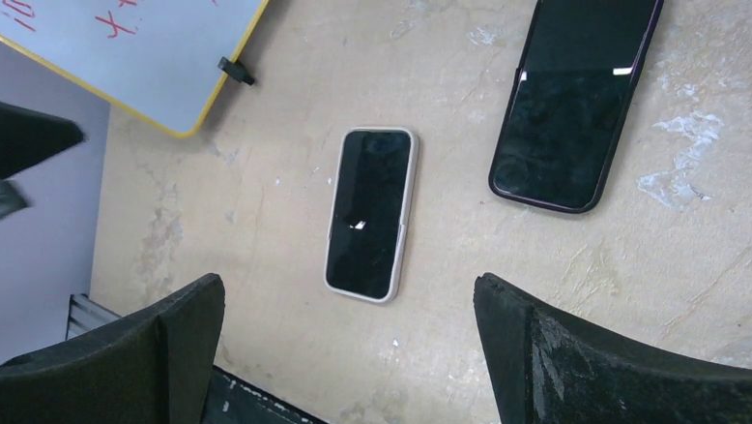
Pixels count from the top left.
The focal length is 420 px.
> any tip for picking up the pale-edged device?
Grip it gently by its long side edges and avoid pressing on the glossy dark face.
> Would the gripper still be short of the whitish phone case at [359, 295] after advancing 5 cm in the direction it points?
Yes.
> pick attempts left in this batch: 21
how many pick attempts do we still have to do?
21 pick attempts
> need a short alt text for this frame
Two phone-like devices lie on a worn beige surface in front of an open dark gripper, with part of a whiteboard at the top left.
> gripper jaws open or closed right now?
The jaws are open, with a wide gap between them.
